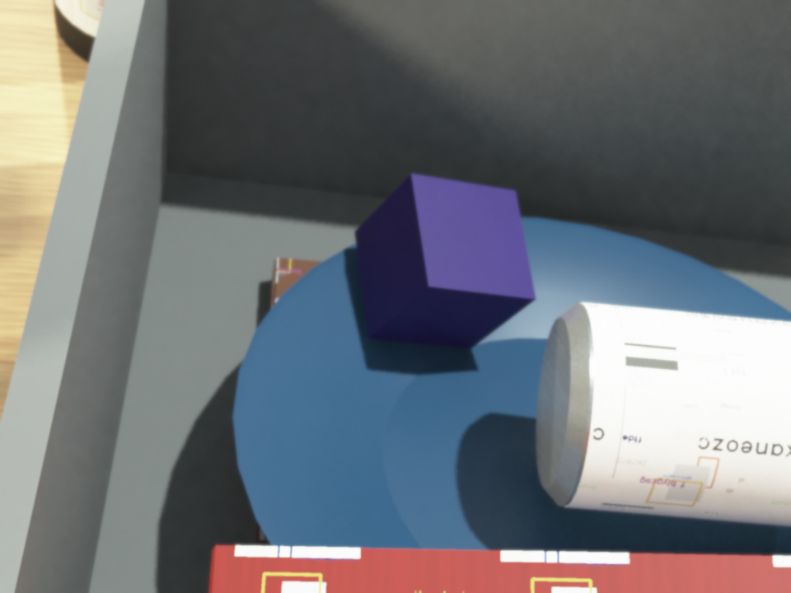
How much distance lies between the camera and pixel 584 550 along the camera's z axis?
365 mm

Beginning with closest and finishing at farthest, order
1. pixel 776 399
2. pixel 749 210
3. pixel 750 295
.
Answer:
pixel 776 399 → pixel 750 295 → pixel 749 210

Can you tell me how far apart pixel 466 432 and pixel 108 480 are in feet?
0.34

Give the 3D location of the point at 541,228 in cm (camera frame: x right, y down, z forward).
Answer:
(4.8, -2.2, 44.7)

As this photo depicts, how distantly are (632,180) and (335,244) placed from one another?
0.337 ft

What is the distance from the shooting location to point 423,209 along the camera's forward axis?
0.38 m

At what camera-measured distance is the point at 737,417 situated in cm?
33.2

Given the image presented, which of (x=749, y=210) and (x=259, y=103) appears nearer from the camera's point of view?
(x=259, y=103)

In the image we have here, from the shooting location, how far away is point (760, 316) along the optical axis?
1.426 feet

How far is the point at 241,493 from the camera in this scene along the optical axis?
1.309ft

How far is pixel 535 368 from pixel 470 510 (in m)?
0.06

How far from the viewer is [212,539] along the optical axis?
389mm

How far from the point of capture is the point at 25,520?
0.26m

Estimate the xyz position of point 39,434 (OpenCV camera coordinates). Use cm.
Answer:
(-7.0, 2.7, 26.9)

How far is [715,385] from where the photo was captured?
1.094ft

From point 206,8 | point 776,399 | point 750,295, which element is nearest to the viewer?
point 776,399

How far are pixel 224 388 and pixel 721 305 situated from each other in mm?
160

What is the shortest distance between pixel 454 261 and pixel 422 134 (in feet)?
0.27

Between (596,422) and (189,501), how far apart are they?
0.13 m

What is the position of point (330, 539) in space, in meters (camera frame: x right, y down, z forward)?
(-0.016, 0.060, 0.340)

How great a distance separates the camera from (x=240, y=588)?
0.28 m

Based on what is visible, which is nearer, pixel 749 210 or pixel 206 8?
pixel 206 8
